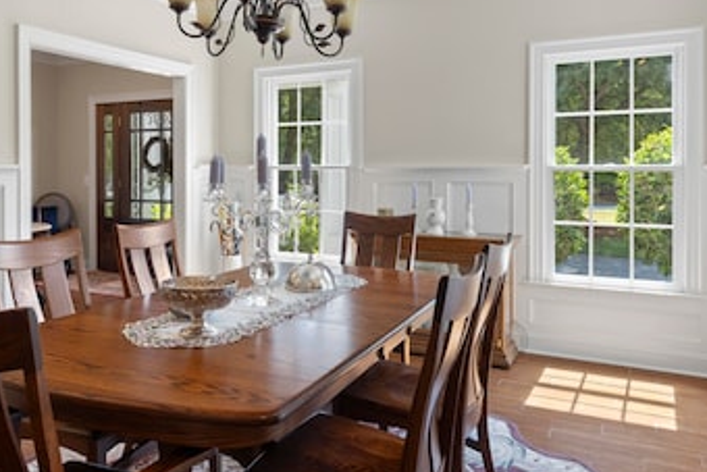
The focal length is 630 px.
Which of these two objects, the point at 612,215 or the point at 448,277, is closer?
the point at 448,277

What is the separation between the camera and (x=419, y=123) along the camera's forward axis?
15.2 ft

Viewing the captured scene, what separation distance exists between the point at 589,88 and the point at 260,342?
3.29 meters

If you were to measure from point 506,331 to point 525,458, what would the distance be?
4.24 ft

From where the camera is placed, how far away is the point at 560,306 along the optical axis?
4.42 metres

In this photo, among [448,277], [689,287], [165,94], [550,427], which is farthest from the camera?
[165,94]

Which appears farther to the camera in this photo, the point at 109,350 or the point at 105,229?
the point at 105,229

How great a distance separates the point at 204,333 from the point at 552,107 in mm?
3254

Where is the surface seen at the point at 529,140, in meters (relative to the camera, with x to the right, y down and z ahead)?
(1.16, -0.66, 4.36)

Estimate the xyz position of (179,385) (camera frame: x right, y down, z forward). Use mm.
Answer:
(-409, 345, 1476)

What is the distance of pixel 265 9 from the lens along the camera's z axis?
2370mm

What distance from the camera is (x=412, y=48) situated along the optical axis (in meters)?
4.61

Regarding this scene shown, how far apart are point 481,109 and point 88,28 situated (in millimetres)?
2745

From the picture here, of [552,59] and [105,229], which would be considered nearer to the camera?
[552,59]

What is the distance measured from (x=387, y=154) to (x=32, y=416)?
387cm

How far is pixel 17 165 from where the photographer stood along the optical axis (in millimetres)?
3538

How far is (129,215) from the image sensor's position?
7.08 m

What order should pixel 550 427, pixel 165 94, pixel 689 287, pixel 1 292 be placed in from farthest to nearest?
pixel 165 94 → pixel 689 287 → pixel 550 427 → pixel 1 292

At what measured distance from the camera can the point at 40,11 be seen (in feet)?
11.8

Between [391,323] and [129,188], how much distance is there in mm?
5688

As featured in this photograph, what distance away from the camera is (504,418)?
11.0 ft

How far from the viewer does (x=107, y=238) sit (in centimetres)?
722

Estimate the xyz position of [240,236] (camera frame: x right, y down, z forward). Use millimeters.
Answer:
(-420, -5, 2288)
